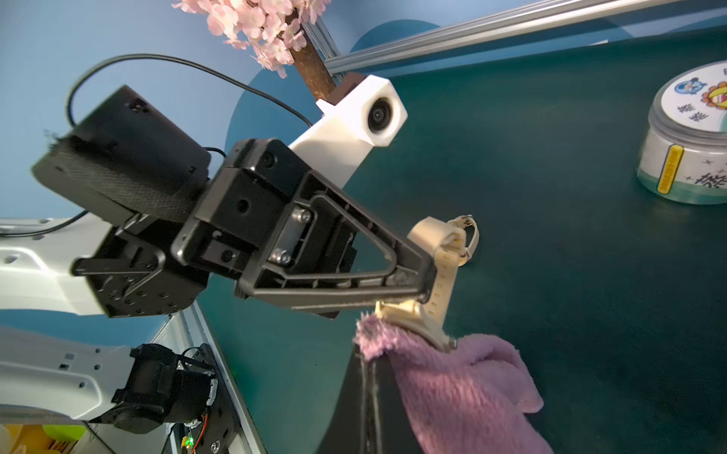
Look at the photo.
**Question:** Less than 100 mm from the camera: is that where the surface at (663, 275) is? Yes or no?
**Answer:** No

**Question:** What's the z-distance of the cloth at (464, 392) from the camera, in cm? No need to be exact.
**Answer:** Approximately 9 cm

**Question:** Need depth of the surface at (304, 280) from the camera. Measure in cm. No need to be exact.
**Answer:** Approximately 12 cm

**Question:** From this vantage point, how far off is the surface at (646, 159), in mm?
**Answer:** Approximately 253 mm

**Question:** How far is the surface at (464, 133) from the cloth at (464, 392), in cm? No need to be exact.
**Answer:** Approximately 44 cm

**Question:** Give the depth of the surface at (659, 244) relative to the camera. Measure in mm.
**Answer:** Approximately 247 mm

